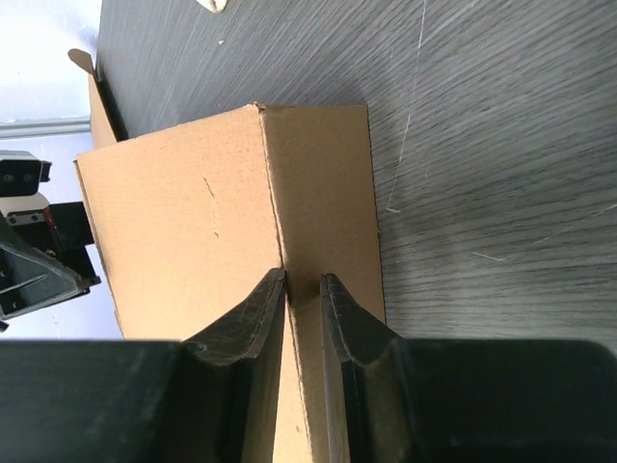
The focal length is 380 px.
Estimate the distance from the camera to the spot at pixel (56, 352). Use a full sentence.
The spot at pixel (56, 352) appears at a camera distance of 33 mm.

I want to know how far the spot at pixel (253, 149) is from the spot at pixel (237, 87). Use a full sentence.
The segment joining the spot at pixel (253, 149) and the spot at pixel (237, 87) has a length of 148 mm.

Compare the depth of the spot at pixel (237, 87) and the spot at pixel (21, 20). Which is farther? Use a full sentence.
From the camera's viewpoint, the farther of the spot at pixel (237, 87) and the spot at pixel (21, 20) is the spot at pixel (21, 20).

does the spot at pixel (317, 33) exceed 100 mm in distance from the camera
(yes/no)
yes

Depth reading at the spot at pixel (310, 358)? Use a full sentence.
The camera depth at the spot at pixel (310, 358) is 156 mm.

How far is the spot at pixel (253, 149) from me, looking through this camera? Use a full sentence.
Judging by eye, the spot at pixel (253, 149) is 140 mm from the camera.

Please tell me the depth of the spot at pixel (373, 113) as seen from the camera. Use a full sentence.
The spot at pixel (373, 113) is at a depth of 172 mm.

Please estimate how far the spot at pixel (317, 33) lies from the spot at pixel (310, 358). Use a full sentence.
The estimated distance from the spot at pixel (310, 358) to the spot at pixel (317, 33) is 156 mm.

